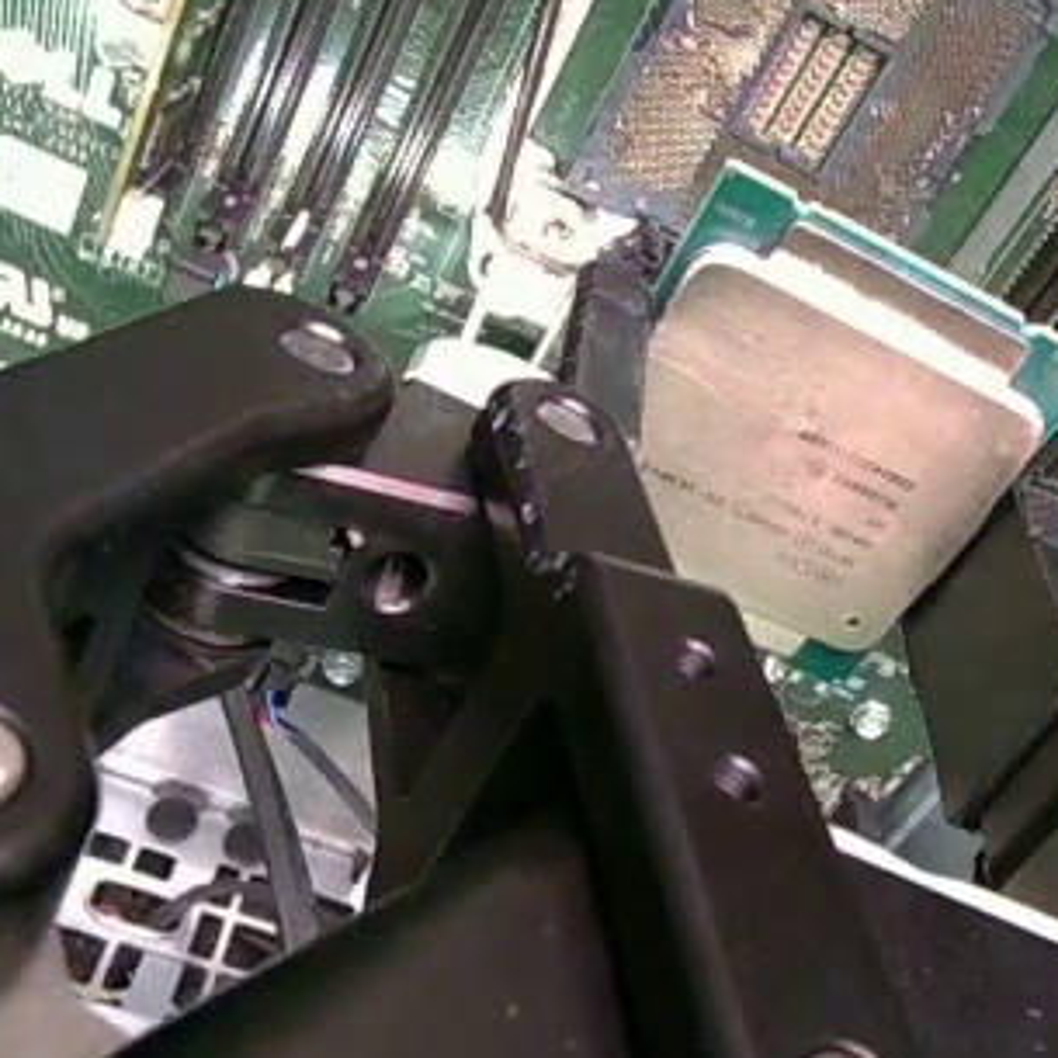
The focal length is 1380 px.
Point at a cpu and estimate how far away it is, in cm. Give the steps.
Position in the image: (841, 435)
Edge pixels: (650, 337), (983, 522)
Apparent size = sqrt((983 - 650)**2 + (522 - 337)**2) = 381 px
Physical size ~ 4.3 cm
Distance from the camera = focal length * physical size / apparent size = 1380 * 4.3 / 381 = 15.6 cm
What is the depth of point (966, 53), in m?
0.194
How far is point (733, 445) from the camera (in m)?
0.148
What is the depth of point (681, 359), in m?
0.142
